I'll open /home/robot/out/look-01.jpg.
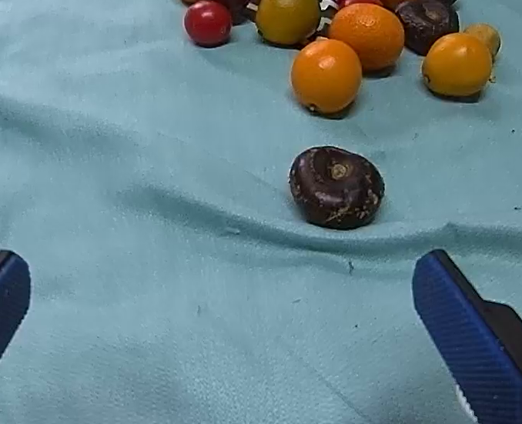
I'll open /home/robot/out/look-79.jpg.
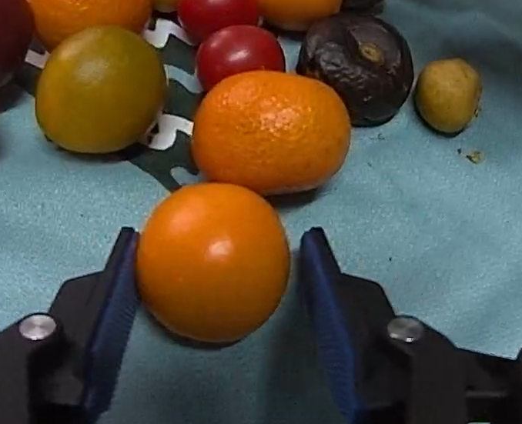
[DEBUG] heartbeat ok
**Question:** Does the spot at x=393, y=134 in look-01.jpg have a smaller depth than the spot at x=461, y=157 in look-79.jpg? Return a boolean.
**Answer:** false

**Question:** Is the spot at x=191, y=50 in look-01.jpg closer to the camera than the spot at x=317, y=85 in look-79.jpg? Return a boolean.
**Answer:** false

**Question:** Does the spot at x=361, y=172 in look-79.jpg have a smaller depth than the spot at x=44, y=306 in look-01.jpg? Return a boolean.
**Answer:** true

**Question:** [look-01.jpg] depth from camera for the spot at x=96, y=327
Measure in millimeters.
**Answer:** 179

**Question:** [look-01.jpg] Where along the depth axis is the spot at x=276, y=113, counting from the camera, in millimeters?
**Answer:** 251

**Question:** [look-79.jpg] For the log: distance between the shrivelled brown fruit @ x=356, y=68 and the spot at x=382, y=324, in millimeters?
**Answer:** 98

